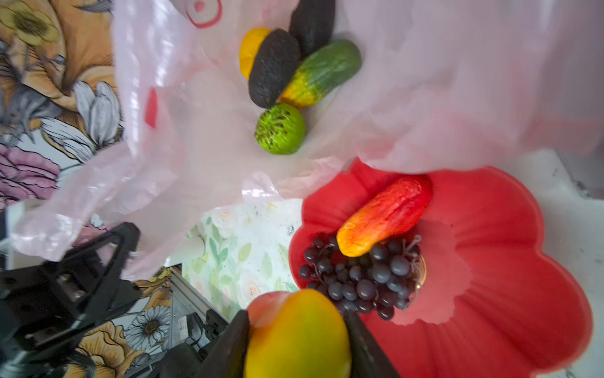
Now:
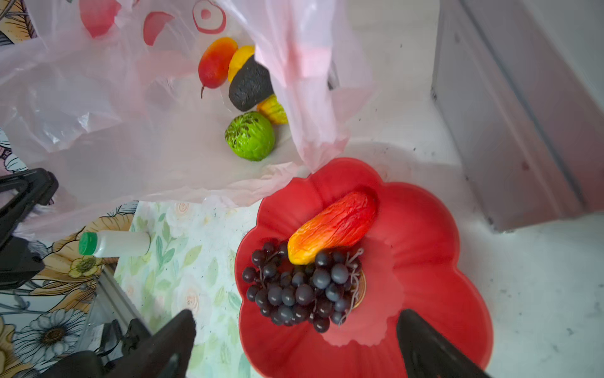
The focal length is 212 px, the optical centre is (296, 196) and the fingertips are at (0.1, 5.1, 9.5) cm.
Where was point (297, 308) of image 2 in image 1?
[360, 301]
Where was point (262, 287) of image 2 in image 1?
[320, 282]
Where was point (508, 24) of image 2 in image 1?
out of view
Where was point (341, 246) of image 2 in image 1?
[395, 234]
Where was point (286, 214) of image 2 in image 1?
[331, 208]
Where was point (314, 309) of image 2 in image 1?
[376, 298]
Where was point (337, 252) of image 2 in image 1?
[392, 242]
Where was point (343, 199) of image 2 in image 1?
[392, 187]
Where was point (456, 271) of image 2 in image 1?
[540, 255]
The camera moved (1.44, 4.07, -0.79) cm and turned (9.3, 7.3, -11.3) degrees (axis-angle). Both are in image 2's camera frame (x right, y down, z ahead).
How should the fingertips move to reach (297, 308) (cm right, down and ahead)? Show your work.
Match in image 1: (360, 301)
Lens distortion: small
With the camera's turn undone = (360, 301) rotated by (-9.3, -7.3, 11.3) degrees = (310, 354)
Disparity in y = 354 - 308 = 46 px
Pixels from centre = 354 - 196 = 158 px
Depth = (focal length * move down - pixels from centre * move ahead) / disparity = (212 * 4.07 - 158 * (-0.79)) / 46 = (862.84 - (-124.82)) / 46 = 987.66 / 46 = 21.5 cm
Right of the camera: about 0.1 cm
Down from the camera: about 10.5 cm
From the fingertips = (right, down, depth) - fingertips = (0.1, 10.5, 21.5) - (0.1, 5.1, 9.5) = (0.0, 5.4, 12.0) cm
Between the fingers? no
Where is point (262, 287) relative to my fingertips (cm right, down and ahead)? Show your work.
Match in image 1: (320, 282)
Lens distortion: small
With the camera's turn undone = (320, 282) rotated by (-9.3, -7.3, 11.3) degrees = (272, 326)
Disparity in y = 326 - 287 = 39 px
Pixels from centre = 326 - 196 = 130 px
Depth = (focal length * move down - pixels from centre * move ahead) / disparity = (212 * 4.07 - 130 * (-0.79)) / 39 = (862.84 - (-102.7)) / 39 = 965.54 / 39 = 24.8 cm
Right of the camera: about -4.0 cm
Down from the camera: about 9.8 cm
From the fingertips = (right, down, depth) - fingertips = (-4.0, 9.8, 24.8) - (0.1, 5.1, 9.5) = (-4.1, 4.7, 15.3) cm
Between the fingers? no
